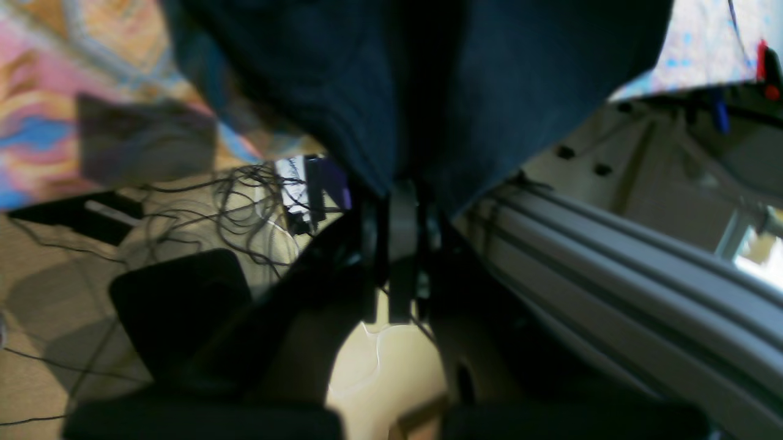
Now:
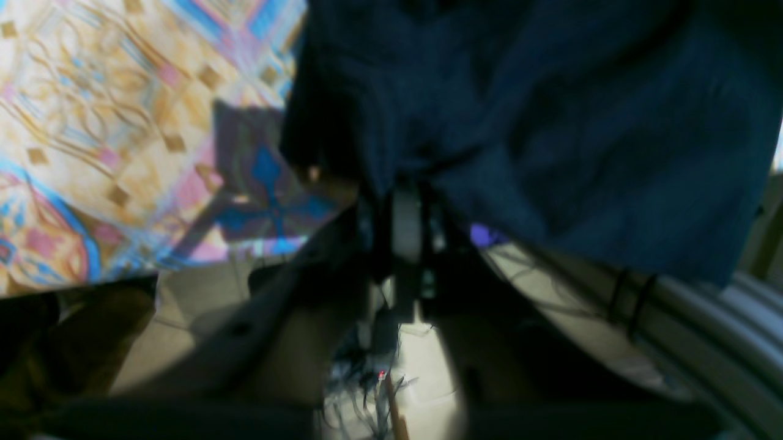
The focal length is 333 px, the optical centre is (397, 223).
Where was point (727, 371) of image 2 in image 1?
[567, 280]
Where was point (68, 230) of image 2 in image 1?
out of view
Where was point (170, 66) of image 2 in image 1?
out of view
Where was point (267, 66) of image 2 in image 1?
out of view
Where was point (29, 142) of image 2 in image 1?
out of view
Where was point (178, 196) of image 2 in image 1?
out of view
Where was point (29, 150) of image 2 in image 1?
out of view
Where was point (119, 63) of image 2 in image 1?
out of view
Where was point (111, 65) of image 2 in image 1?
out of view
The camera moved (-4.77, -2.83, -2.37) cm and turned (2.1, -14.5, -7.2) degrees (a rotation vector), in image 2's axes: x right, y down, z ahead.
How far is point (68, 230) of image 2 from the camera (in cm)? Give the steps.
Same point in image 1: out of view, so can't triangulate
Depth ≈ 15.0 cm
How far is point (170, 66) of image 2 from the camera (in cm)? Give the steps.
Same point in image 1: out of view, so can't triangulate
Depth ≈ 13.3 cm
